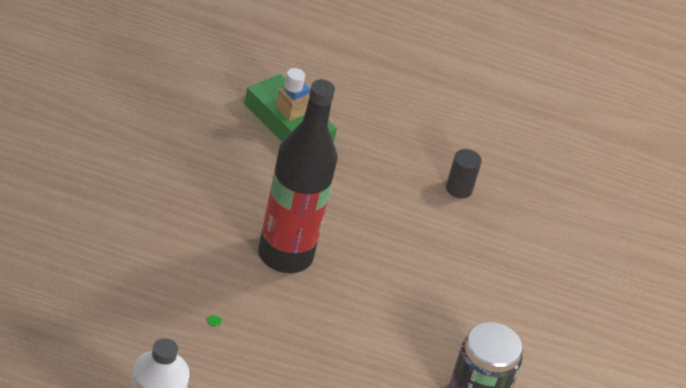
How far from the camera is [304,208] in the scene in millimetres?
2810

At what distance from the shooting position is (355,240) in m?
2.961

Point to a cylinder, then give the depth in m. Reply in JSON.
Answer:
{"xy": [463, 173], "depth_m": 3.020}

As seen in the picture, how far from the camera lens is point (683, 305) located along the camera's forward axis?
2982 mm

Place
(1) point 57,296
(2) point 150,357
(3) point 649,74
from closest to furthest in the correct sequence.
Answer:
(2) point 150,357 < (1) point 57,296 < (3) point 649,74

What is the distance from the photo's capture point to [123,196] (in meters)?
2.945

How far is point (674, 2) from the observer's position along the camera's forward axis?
3452 millimetres

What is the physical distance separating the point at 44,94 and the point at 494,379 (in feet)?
2.575

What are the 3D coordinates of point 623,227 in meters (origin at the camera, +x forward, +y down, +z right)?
(3.069, 0.047, 0.393)

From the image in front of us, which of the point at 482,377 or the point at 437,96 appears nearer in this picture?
the point at 482,377

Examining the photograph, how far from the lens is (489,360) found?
2.705 metres

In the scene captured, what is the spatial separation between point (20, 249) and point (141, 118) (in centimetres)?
30.8

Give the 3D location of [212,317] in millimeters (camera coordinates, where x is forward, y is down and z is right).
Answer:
(2817, 159, -168)

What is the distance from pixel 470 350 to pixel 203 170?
1.665 ft

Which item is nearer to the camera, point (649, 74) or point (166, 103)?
point (166, 103)

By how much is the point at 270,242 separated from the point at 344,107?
1.139ft

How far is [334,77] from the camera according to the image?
3188mm

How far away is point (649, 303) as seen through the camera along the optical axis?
2.973 meters

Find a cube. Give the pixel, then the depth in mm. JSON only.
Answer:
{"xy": [291, 105], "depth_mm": 3038}
